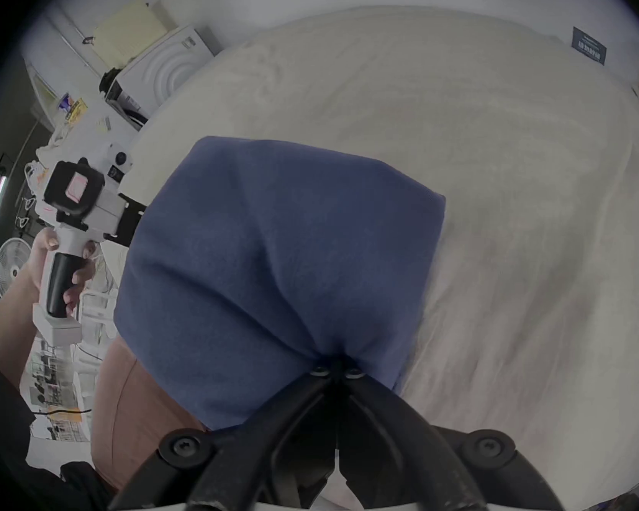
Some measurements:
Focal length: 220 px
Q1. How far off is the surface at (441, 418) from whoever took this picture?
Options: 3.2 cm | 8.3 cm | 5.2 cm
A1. 8.3 cm

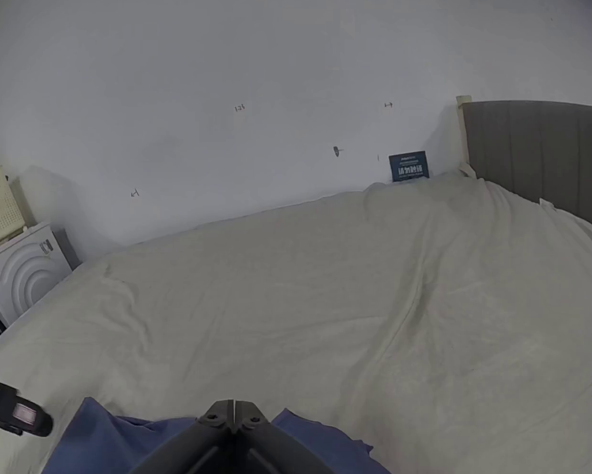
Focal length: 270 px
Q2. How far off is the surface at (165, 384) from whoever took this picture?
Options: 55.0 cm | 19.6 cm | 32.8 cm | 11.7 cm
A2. 32.8 cm

